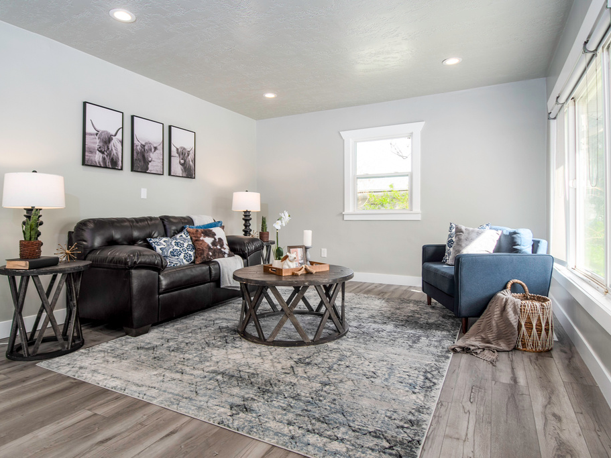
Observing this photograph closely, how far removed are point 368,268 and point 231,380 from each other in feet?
10.9

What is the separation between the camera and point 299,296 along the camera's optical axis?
8.56 ft

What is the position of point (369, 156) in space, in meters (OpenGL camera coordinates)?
(0.87, 0.99, -5.11)

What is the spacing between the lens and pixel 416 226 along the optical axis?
4755 mm

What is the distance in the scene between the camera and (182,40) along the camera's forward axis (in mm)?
3155

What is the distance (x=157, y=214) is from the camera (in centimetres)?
415

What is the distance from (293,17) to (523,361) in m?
2.86

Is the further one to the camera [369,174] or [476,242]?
[369,174]

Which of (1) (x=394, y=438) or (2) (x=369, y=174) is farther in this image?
(2) (x=369, y=174)

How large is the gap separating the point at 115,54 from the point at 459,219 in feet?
13.3

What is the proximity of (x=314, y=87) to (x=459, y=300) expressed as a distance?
2.88m

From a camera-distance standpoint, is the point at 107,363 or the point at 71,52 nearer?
the point at 107,363

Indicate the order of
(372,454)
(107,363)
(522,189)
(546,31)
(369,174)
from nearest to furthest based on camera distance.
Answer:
(372,454)
(107,363)
(546,31)
(522,189)
(369,174)

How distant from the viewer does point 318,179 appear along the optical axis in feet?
17.7

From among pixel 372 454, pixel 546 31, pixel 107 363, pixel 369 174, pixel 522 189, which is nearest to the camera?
pixel 372 454

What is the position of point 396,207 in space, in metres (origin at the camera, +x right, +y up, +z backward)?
(1.20, 0.29, -4.94)

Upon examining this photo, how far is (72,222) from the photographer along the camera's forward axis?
331 cm

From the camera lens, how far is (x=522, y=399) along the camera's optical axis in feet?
5.98

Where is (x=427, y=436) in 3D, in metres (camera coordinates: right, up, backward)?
(0.50, -0.84, -1.51)

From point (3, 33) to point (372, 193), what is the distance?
4.06 m

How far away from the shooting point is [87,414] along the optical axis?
1695mm

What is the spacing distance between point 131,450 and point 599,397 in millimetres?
2151

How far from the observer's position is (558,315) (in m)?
3.22
